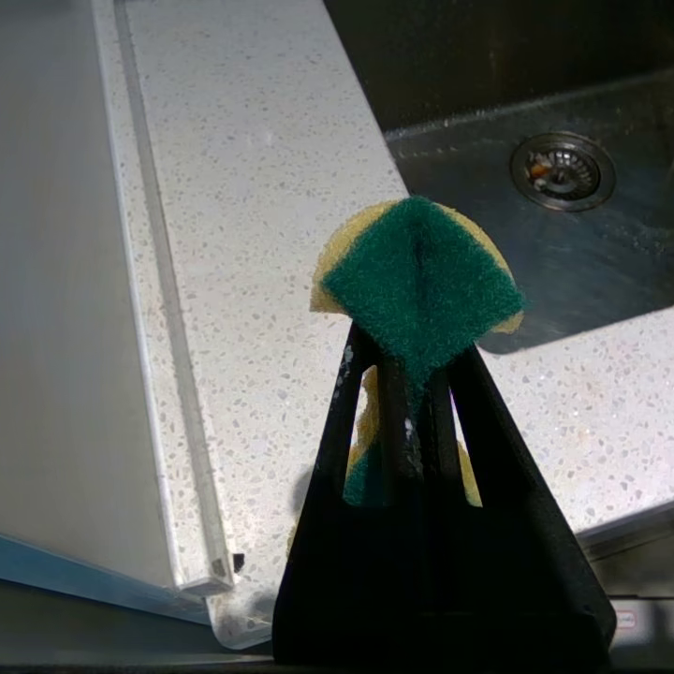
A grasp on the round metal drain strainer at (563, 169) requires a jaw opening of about 0.119 m.
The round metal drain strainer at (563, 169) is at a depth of 0.699 m.
